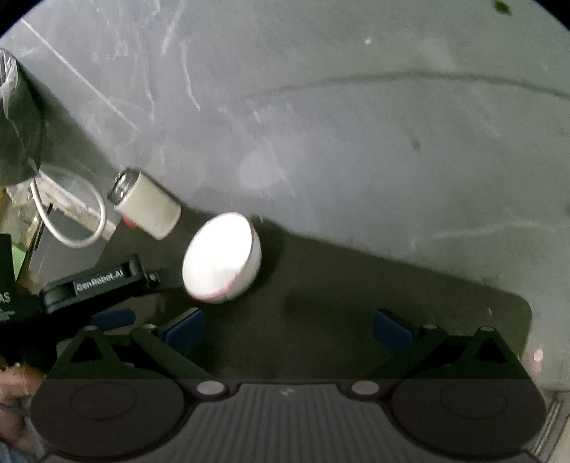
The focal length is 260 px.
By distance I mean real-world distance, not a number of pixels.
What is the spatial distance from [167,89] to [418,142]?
0.139 metres

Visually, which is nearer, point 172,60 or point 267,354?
point 172,60

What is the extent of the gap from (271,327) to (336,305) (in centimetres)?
5.5

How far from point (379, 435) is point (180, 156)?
0.238 m

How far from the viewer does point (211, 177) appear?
0.745ft

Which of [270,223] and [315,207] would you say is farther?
[270,223]

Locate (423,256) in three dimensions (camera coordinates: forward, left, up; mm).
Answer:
(163, -91, -9)

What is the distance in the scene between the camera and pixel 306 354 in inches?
6.93

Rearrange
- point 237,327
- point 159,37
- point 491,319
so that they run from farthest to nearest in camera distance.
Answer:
point 237,327
point 491,319
point 159,37

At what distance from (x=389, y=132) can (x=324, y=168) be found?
0.050m

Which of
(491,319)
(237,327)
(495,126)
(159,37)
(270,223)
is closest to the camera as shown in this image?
(495,126)

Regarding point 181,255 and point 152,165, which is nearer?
point 152,165

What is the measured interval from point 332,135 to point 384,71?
0.146ft

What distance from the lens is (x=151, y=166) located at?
282 mm

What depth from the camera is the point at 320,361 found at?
0.553 feet

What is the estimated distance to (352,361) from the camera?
0.158 metres

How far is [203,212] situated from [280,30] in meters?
0.296

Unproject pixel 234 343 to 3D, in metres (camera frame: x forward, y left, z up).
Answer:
(0.211, 0.045, -0.086)

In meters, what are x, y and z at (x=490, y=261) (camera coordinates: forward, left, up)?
(0.125, -0.121, -0.012)

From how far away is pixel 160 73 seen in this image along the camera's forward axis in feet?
0.378

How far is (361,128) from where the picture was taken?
0.323 ft

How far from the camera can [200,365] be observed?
21.7 centimetres

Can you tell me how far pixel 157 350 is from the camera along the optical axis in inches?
2.71
